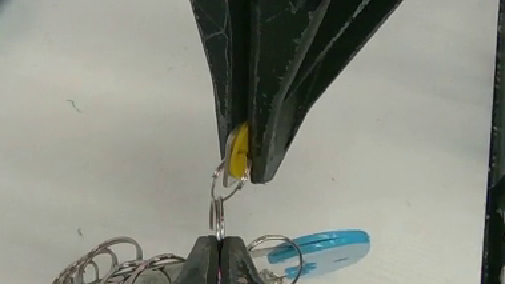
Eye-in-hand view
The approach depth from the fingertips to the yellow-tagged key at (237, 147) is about 3 centimeters.
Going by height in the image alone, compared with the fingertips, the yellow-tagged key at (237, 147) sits higher.
